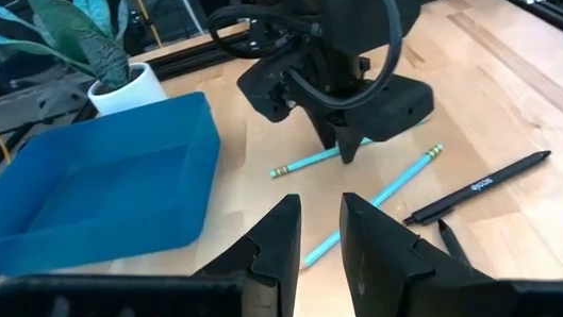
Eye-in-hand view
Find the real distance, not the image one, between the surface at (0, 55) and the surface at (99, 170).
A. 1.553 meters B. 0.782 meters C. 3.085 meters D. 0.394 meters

C

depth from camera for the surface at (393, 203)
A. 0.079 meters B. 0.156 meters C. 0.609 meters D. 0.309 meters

D

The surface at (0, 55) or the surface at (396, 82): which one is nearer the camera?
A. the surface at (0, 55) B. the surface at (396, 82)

B

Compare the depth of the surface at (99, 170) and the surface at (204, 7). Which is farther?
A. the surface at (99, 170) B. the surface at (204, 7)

B

